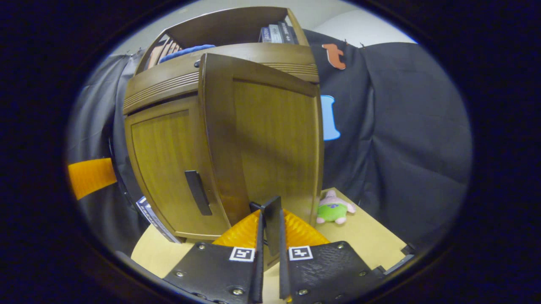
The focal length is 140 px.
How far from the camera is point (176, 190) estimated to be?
28.2cm

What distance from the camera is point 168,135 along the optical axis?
0.797 feet

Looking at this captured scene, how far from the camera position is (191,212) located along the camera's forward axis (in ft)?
1.011

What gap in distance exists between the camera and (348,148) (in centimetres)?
85.3

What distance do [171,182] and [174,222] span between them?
19.6 centimetres

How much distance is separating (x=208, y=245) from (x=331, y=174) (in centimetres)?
96.0

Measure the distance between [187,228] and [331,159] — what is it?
908mm

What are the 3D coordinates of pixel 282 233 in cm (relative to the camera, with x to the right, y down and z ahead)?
(0.9, 6.8, 8.8)

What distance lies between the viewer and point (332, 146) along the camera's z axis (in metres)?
0.828

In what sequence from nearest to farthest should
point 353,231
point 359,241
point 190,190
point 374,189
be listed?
point 190,190 → point 359,241 → point 353,231 → point 374,189

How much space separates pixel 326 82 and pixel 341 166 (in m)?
0.672

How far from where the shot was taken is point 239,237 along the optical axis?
0.087 metres

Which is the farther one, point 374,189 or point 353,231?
point 374,189

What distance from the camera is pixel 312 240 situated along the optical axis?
0.079m

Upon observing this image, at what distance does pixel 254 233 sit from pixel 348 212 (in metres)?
0.694

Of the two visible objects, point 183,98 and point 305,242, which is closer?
point 305,242

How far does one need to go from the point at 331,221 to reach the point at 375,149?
2.459 ft

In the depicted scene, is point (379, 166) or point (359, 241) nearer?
point (359, 241)

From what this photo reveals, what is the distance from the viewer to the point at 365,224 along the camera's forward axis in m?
0.440

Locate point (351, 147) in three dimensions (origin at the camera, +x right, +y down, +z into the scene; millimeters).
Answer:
(592, -63, 857)

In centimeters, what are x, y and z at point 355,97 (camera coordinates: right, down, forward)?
(61.6, -47.5, 75.4)

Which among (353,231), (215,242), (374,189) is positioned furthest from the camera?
(374,189)

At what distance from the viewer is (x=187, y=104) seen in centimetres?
23.5
